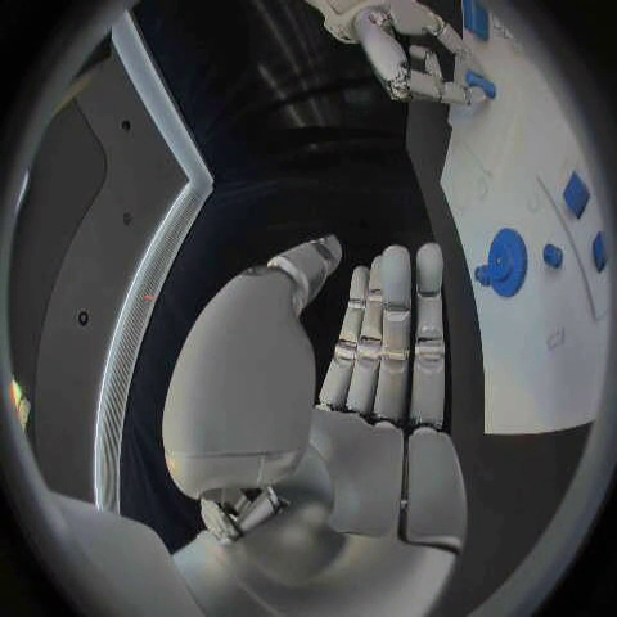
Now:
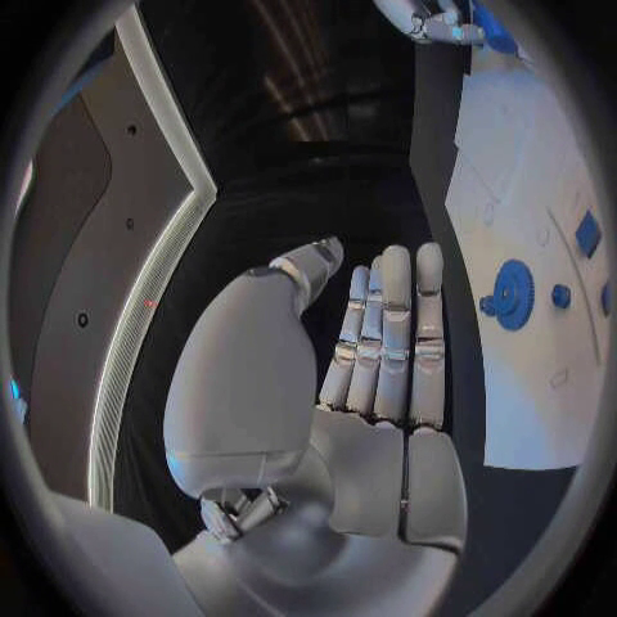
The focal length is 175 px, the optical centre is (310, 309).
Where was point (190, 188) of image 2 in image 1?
[186, 179]
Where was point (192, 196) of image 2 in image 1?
[188, 187]
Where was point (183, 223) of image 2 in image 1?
[180, 214]
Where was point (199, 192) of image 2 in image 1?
[196, 183]
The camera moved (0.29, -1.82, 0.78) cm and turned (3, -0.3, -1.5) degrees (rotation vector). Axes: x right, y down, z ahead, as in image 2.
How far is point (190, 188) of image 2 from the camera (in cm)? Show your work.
Match in image 1: (186, 179)
Lens distortion: too large to triangulate
Depth ≈ 118.6 cm
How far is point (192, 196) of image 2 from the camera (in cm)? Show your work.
Match in image 1: (188, 187)
Lens distortion: too large to triangulate
Depth ≈ 121.4 cm
